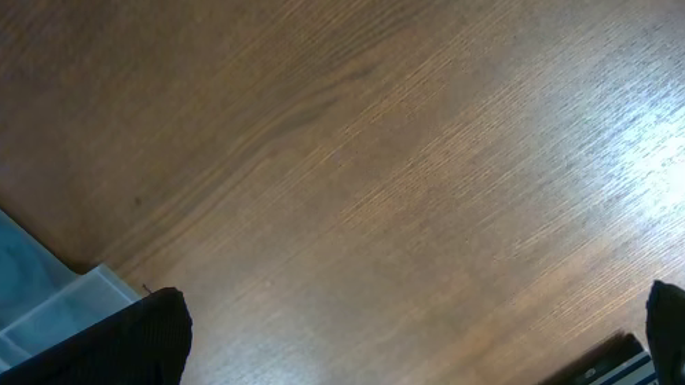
how far ahead of the gripper tips is the container at column 21, row 296 along its axis
In millimetres, please. Leave out the unit.
Answer: 190
left shift needed to align gripper with the container at column 21, row 296? True or false?
Answer: true
